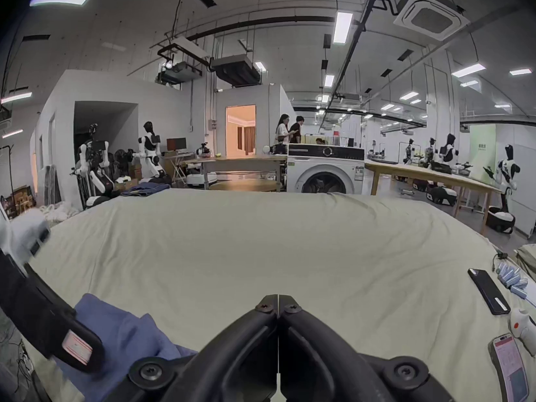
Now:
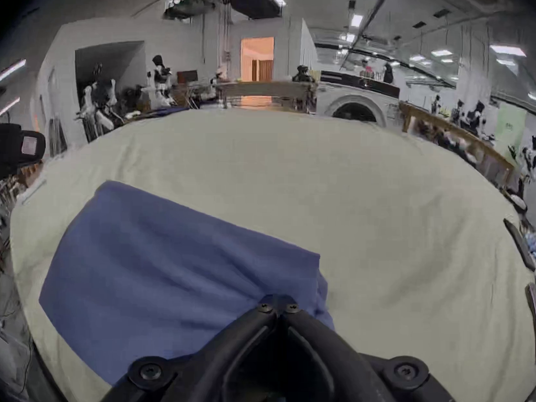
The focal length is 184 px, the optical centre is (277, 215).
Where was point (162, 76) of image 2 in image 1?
[152, 143]
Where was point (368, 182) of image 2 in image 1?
[294, 281]
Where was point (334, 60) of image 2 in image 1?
[313, 121]
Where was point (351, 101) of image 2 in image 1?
[319, 171]
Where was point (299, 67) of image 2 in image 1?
[277, 136]
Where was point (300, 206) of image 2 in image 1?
[222, 313]
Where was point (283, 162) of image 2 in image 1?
[223, 267]
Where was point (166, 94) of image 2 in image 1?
[155, 162]
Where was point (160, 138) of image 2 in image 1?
[137, 228]
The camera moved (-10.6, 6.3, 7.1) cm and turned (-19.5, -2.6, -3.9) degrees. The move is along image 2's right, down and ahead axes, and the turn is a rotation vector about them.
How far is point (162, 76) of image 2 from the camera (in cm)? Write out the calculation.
Same point in image 1: (152, 143)
Lens distortion: too large to triangulate
Depth ≈ 234.3 cm
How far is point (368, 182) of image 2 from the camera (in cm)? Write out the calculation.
Same point in image 1: (294, 281)
Lens distortion: too large to triangulate
Depth ≈ 27.6 cm
